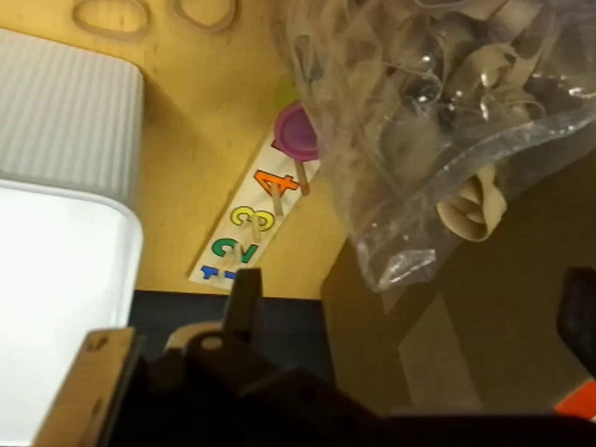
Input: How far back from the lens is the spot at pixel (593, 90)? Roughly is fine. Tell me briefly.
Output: Its depth is about 17 cm.
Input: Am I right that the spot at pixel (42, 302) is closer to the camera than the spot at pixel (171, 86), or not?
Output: yes
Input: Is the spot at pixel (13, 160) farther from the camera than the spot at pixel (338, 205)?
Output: yes
